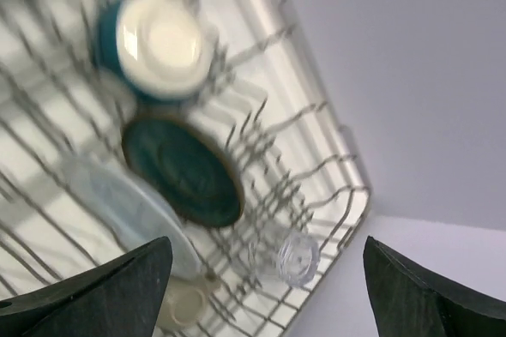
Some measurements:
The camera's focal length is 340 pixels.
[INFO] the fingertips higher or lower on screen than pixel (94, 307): Higher.
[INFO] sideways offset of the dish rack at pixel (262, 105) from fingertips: Left: 0.7 inches.
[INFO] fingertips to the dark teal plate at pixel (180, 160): 7.9 inches.
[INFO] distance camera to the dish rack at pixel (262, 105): 17.6 inches.
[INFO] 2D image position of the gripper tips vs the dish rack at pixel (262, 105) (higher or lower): Lower.
